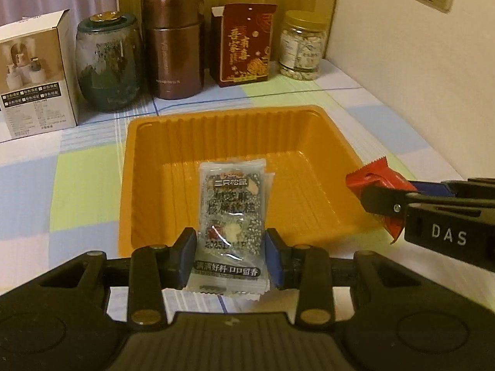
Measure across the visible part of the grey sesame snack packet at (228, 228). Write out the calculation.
True size ≈ 7.7 cm
Opposite edges: (227, 295), (231, 162)
Size in the image = √((231 - 227)² + (295 - 162)²) = 133 px
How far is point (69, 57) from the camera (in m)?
0.410
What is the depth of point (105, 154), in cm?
40.5
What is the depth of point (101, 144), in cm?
42.1
